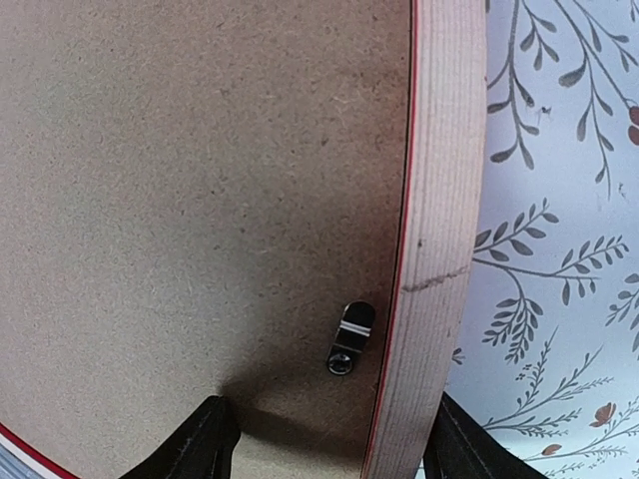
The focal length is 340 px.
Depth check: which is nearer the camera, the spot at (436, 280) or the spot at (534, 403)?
the spot at (436, 280)
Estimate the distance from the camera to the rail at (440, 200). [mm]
66 mm
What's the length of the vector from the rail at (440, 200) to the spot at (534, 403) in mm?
84 mm
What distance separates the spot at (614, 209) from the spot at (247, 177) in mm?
108 mm
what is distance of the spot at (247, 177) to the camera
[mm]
84 mm
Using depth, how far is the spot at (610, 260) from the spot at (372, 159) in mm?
82 mm
